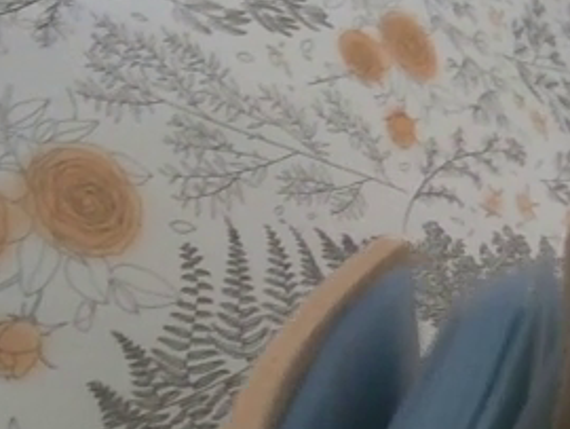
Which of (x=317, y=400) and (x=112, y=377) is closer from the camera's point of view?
(x=317, y=400)

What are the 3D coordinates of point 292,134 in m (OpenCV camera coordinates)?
(0.004, -0.033, 0.357)

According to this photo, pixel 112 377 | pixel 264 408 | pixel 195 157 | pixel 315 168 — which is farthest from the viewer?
pixel 315 168

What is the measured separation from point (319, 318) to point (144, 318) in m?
0.203

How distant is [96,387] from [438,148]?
22.7 cm

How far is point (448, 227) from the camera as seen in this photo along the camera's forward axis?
15.74 inches

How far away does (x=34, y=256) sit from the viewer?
265mm

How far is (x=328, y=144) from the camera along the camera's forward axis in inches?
14.49

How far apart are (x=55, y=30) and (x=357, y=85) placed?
0.478 feet

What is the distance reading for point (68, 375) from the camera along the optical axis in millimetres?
255

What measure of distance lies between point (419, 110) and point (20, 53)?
200 millimetres

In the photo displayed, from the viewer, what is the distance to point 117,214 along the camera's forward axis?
0.948ft

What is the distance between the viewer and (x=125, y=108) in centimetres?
30.9

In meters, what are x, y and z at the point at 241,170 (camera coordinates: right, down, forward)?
(-0.016, -0.016, 0.331)

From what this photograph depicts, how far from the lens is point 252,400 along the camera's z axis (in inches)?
2.99

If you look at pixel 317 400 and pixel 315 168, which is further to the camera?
pixel 315 168

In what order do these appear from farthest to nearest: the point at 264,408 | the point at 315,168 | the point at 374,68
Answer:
the point at 374,68, the point at 315,168, the point at 264,408

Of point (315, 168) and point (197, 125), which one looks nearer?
point (197, 125)

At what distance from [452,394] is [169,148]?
0.239m

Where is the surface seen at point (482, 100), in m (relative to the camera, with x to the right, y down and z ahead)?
(0.110, -0.063, 0.463)

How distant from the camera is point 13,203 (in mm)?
267

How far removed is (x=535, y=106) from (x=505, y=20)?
58 millimetres

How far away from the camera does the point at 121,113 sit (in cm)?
30.7
